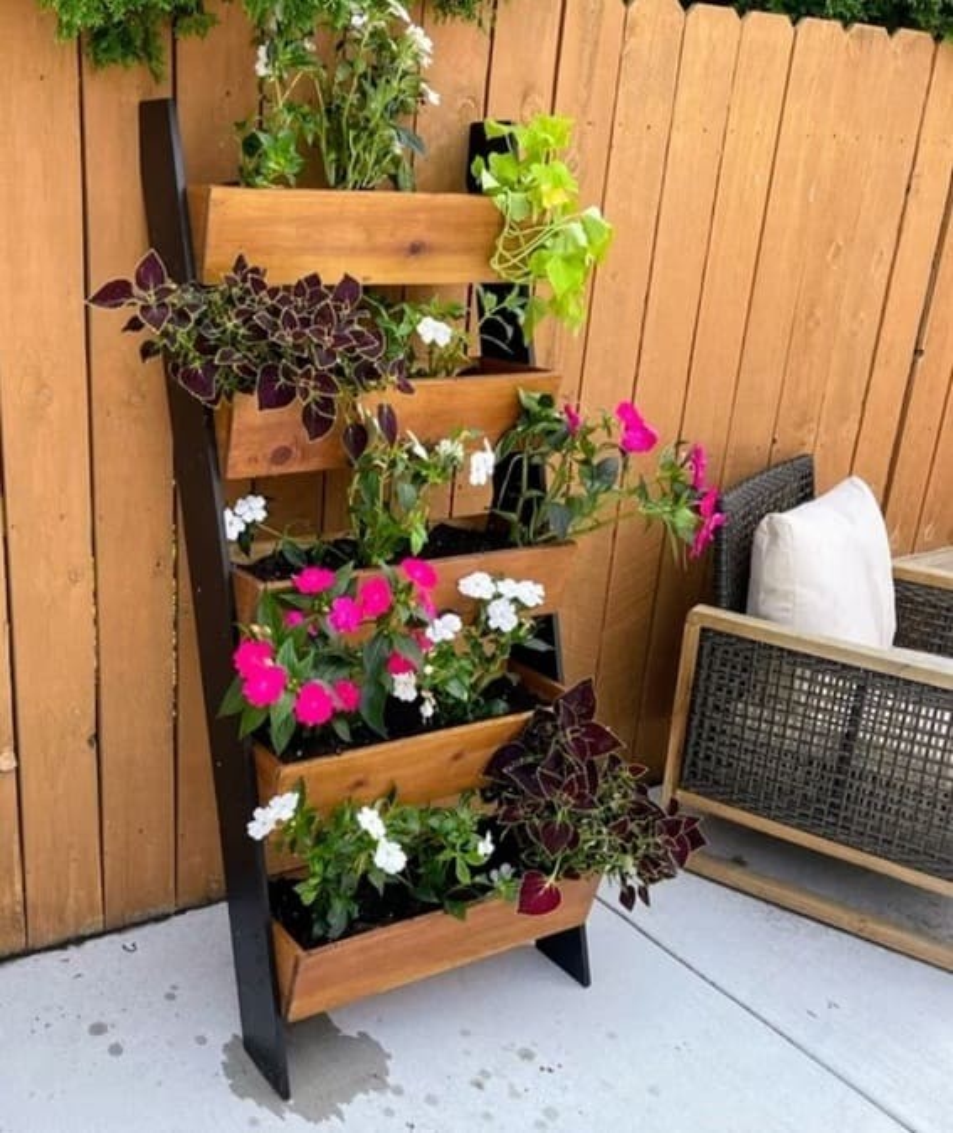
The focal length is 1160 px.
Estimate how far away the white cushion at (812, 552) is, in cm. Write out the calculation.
Edge pixels: (853, 476), (853, 644)
Real size ~ 33.2 cm
Apparent size = 644 - 476 = 168 px
Distance from the camera = focal length * real size / apparent size = 1160 * 33.2 / 168 = 229.2 cm
